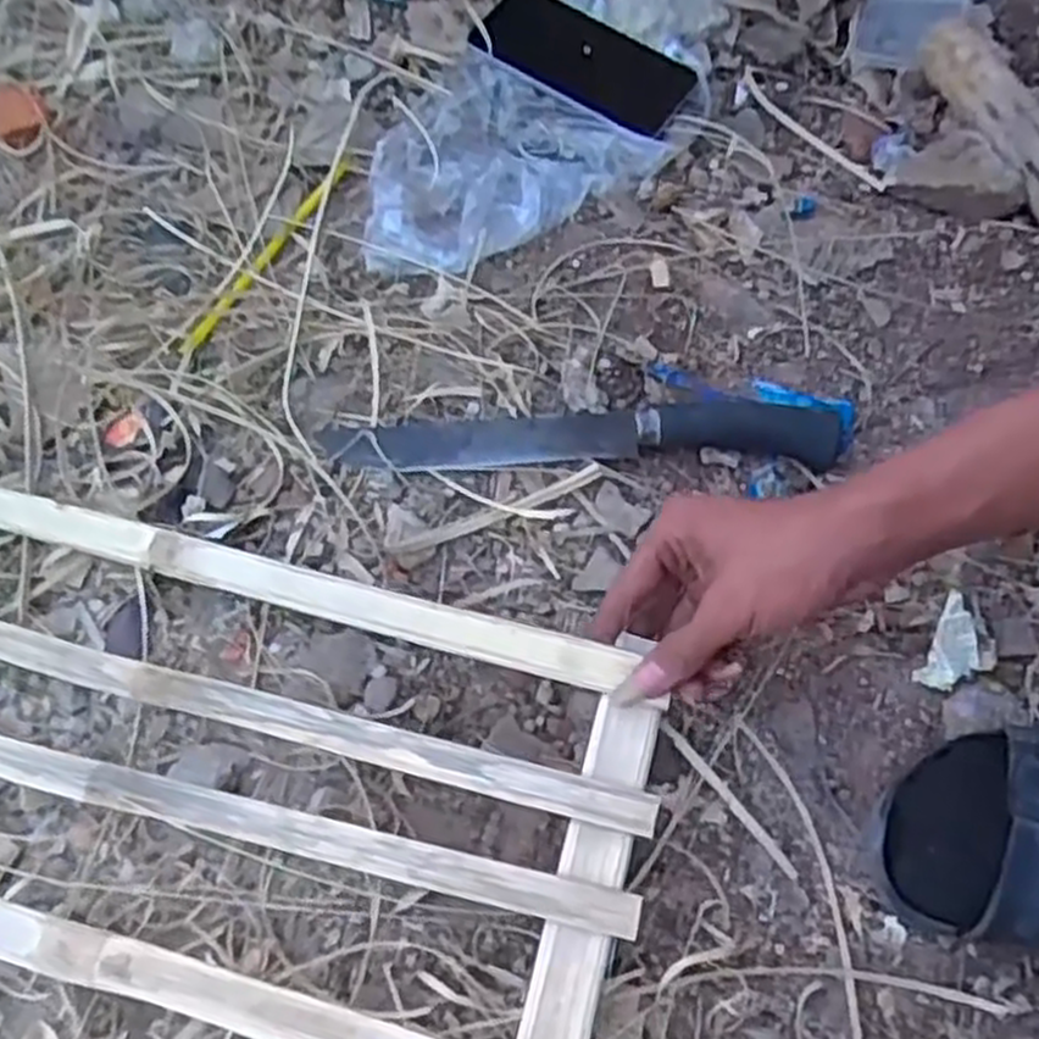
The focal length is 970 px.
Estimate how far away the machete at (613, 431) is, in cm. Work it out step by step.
Edges: (320, 434), (842, 434)
Real size ≈ 30.3 cm
Size in the image = 842 − 320 = 522 px
Distance = focal length × real size ÷ size in the image = 970 × 30.3 ÷ 522 = 56.3 cm
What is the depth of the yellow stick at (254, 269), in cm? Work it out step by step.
Edges: (348, 158), (182, 354)
Real size ≈ 16.9 cm
Size in the image = √((348 − 182)² + (354 − 158)²) = 257 px
Distance = focal length × real size ÷ size in the image = 970 × 16.9 ÷ 257 = 63.8 cm
